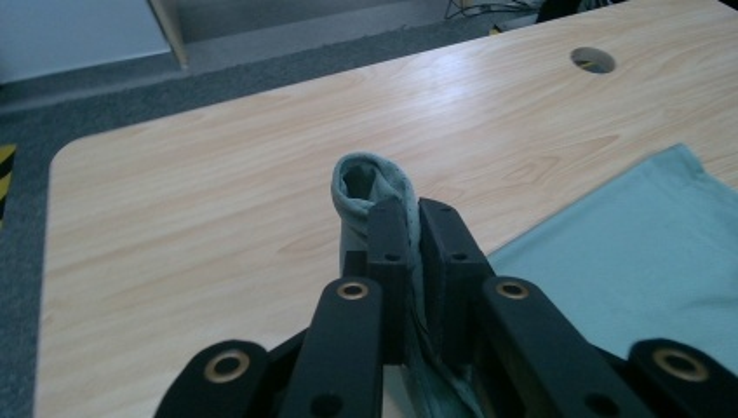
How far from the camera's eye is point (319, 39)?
1429 millimetres

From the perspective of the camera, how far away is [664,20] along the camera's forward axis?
0.470m

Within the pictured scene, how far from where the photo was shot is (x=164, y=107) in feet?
3.957

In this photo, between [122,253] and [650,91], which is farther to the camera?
[650,91]

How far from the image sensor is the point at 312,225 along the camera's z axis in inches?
11.48

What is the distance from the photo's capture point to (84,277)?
26.5 centimetres

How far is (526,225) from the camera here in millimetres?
294

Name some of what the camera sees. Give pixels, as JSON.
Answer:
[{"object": "cloth", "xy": [369, 187]}]

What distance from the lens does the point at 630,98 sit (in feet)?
1.258

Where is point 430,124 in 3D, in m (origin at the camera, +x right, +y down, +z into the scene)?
(0.060, -0.079, 0.356)

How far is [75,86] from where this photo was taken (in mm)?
1211

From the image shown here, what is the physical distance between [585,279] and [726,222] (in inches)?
5.47

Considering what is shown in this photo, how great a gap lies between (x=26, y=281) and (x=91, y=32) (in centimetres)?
75.2

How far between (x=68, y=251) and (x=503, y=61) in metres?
0.441

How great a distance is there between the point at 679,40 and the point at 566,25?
130 millimetres

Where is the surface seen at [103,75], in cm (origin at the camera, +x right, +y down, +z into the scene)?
(-86.4, -43.3, 122.1)

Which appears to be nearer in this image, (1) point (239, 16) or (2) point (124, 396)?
(2) point (124, 396)
